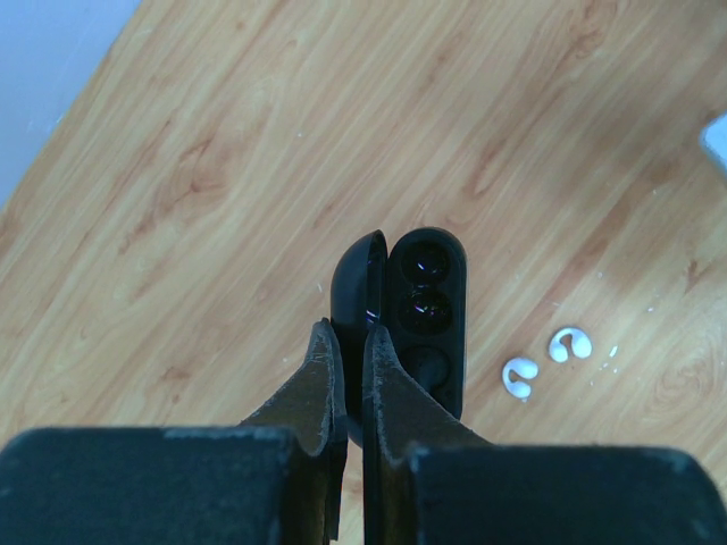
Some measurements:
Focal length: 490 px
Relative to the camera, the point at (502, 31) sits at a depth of 374 millimetres.
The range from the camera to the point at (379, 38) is 394 millimetres.
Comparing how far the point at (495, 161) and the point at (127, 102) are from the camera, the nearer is the point at (495, 161).
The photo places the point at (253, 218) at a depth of 406 millimetres.
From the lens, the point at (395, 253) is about 149 millimetres away.
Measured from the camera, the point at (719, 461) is 326 millimetres away.
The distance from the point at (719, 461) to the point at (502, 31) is 342 millimetres.
